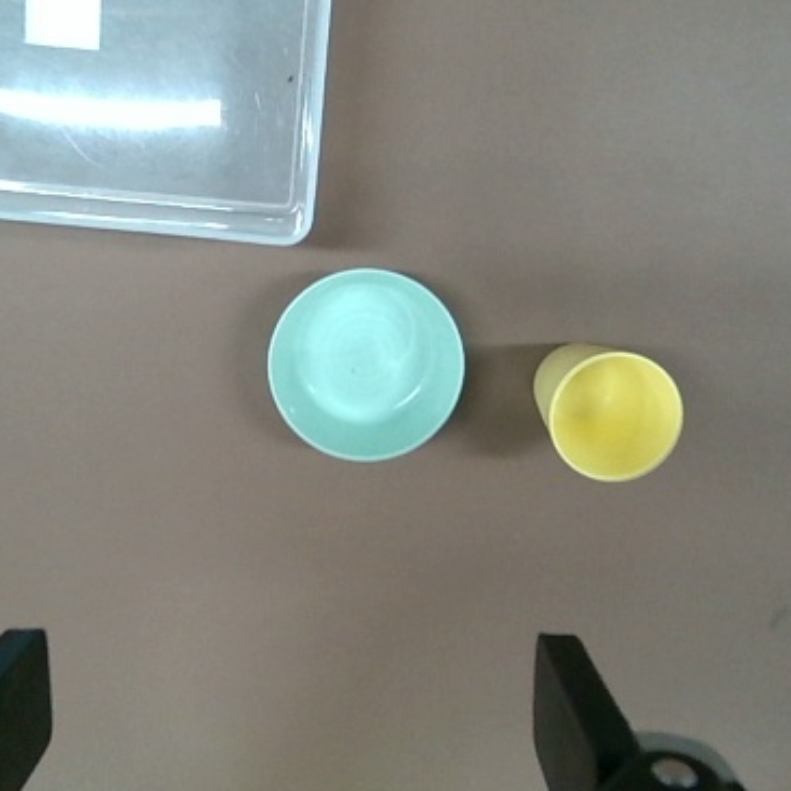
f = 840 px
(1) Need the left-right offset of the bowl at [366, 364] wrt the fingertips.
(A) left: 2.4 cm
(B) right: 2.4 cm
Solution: B
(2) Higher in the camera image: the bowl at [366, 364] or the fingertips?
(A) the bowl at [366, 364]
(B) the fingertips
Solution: A
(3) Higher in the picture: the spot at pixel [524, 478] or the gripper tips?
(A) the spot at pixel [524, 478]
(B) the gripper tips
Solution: A
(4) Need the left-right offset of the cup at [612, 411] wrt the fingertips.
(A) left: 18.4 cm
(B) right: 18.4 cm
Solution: B
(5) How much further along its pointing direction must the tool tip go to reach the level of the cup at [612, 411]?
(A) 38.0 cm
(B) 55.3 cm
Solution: A
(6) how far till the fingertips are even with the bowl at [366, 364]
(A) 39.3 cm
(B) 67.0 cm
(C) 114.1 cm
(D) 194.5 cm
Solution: A
